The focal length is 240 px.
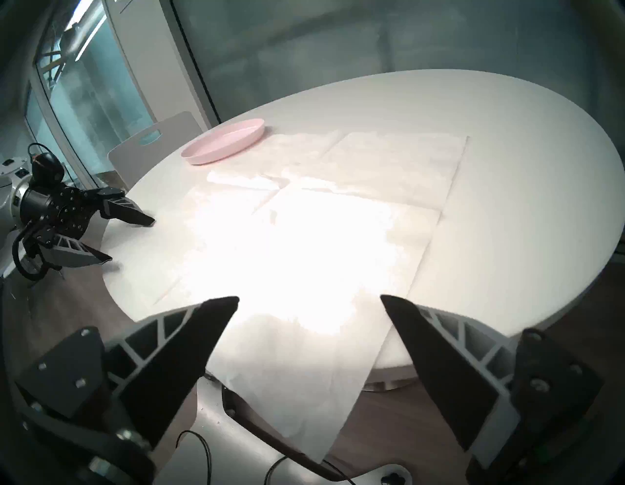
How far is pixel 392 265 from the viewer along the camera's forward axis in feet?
0.490

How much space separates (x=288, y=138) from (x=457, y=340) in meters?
0.400

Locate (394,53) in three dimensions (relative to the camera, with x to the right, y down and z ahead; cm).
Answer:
(30.3, -65.0, 75.6)

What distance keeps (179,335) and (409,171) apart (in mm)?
233

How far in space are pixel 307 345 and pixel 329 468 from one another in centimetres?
75.0

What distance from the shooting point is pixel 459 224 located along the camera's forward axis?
0.161 metres

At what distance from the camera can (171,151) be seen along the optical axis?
105.8 cm

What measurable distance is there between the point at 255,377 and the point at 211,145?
1.710 feet

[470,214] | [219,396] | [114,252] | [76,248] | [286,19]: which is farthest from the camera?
[286,19]

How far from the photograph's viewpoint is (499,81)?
0.420m

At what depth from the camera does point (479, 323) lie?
0.075 meters

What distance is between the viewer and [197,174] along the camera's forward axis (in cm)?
39.5

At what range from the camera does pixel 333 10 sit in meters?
0.727

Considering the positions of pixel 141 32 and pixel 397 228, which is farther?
pixel 141 32

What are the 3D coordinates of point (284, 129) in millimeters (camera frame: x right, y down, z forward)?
(-50, -209, 456)

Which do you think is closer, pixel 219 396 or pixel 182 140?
pixel 219 396

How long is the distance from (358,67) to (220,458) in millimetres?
1409

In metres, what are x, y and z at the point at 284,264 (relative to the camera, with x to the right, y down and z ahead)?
(-0.019, 0.020, 0.176)

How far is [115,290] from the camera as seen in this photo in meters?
0.209

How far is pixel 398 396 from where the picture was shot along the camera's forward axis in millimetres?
695

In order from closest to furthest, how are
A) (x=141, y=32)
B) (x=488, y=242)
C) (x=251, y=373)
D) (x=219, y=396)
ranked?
(x=251, y=373) < (x=488, y=242) < (x=219, y=396) < (x=141, y=32)

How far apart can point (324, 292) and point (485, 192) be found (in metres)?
0.155

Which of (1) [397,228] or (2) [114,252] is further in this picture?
(2) [114,252]
